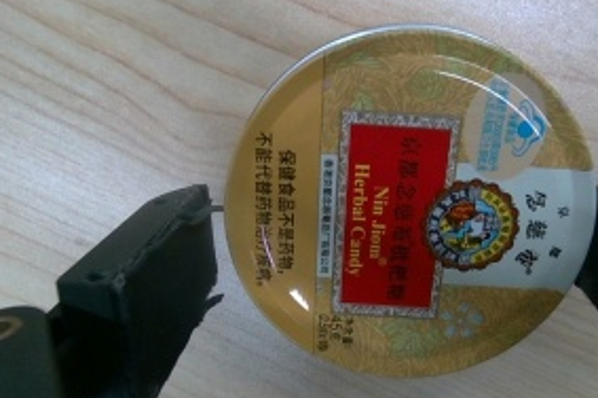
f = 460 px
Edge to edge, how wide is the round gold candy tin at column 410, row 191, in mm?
68 millimetres
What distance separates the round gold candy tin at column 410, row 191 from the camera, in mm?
84 millimetres
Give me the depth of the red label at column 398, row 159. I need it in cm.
8.2 centimetres
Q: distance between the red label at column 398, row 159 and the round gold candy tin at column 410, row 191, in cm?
0.6 centimetres
